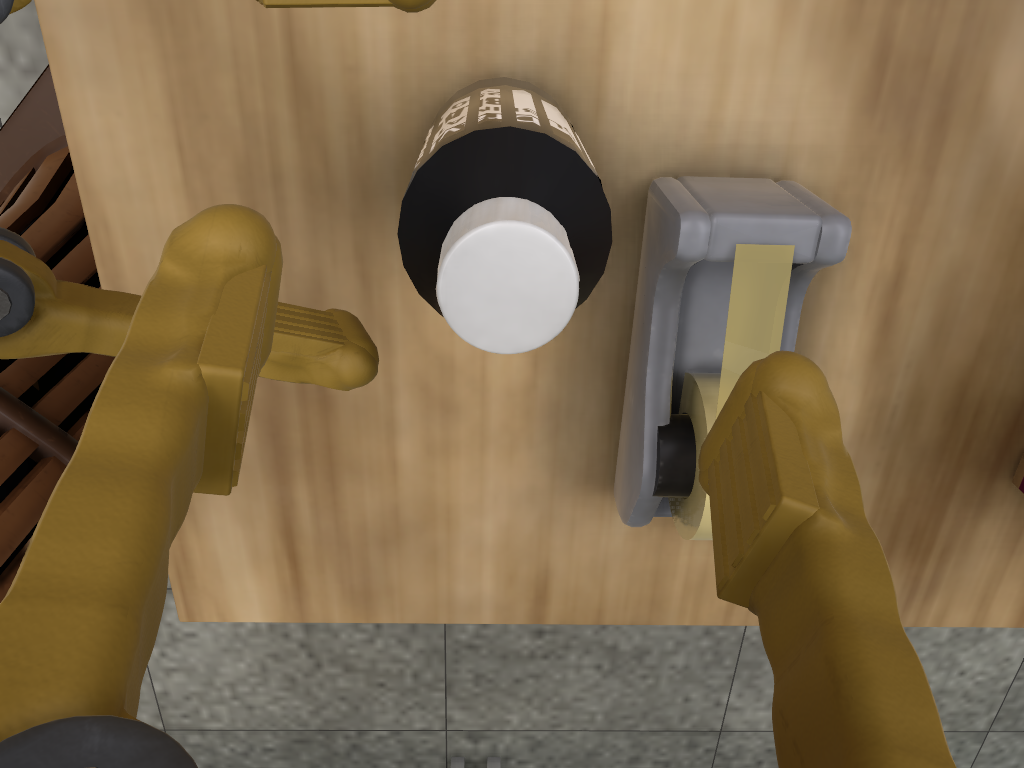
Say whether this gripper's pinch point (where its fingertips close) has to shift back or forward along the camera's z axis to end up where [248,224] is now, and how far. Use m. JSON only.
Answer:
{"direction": "back", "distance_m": 0.021}

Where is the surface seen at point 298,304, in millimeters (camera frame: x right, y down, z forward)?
(-87, -32, 315)

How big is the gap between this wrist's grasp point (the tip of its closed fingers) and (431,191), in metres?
0.070

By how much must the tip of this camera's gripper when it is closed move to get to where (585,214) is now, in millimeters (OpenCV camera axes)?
(19, -37, 54)

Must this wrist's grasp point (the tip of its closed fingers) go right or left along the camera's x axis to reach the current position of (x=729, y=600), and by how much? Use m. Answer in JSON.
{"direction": "right", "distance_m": 0.033}

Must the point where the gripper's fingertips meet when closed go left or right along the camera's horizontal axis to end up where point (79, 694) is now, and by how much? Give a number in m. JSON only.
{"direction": "left", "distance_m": 0.033}

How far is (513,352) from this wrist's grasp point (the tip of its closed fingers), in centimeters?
3.8

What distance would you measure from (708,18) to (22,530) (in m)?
0.582

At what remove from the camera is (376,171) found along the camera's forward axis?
0.290 m

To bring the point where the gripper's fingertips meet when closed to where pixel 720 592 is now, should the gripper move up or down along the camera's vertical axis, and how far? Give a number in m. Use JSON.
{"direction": "down", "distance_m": 0.036}

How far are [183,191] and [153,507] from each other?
0.248m

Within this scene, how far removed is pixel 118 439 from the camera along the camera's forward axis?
82mm

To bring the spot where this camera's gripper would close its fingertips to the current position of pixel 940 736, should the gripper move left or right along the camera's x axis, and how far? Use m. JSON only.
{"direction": "right", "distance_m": 0.045}

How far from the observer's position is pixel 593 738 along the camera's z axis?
5.536ft

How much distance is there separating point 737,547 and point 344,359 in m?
0.131

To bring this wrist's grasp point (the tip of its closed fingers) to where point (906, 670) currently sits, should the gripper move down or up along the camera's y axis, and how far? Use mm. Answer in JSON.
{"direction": "down", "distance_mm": 37}

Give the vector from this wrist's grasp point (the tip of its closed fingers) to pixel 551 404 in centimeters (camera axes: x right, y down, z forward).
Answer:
(1.8, 1.4, 20.4)

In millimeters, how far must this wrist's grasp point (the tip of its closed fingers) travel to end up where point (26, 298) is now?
114

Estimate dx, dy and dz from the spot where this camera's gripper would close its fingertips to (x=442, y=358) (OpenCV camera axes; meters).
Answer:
(-0.029, -0.006, 0.192)

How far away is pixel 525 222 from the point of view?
16.0 centimetres
